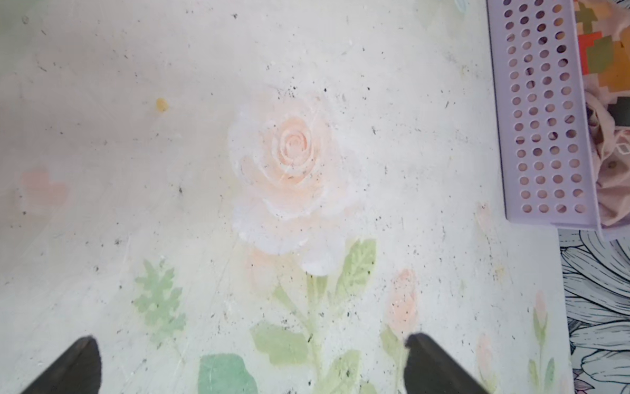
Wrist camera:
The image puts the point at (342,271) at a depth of 9.7 in.
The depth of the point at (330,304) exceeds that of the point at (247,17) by 1.7 in.
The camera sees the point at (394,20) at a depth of 12.3 in.
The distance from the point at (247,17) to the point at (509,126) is 14.8 in.
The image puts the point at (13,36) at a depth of 4.4 in.
